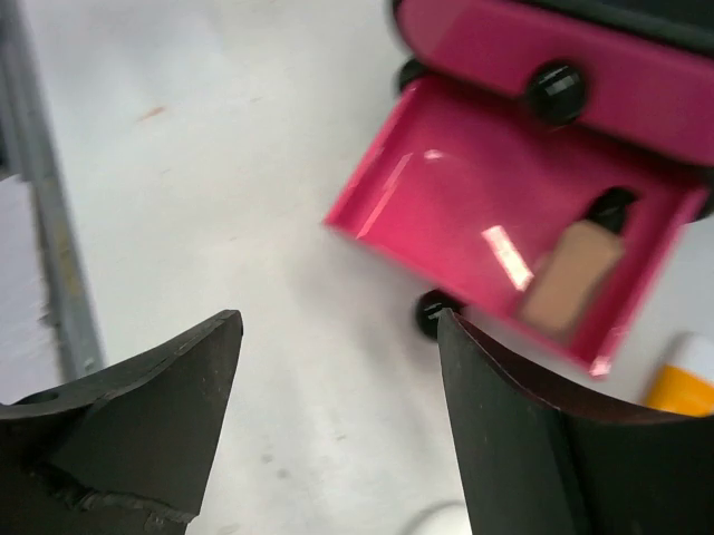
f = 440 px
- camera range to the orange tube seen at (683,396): 27.0 cm
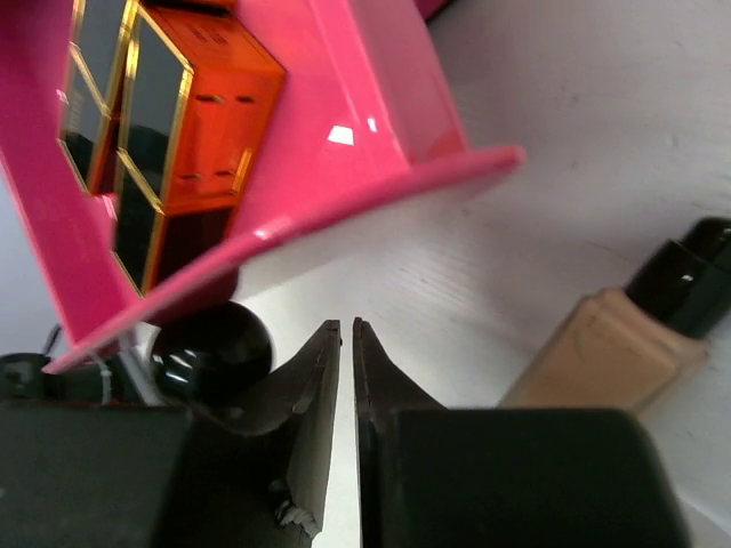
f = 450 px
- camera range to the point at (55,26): 16.3 cm
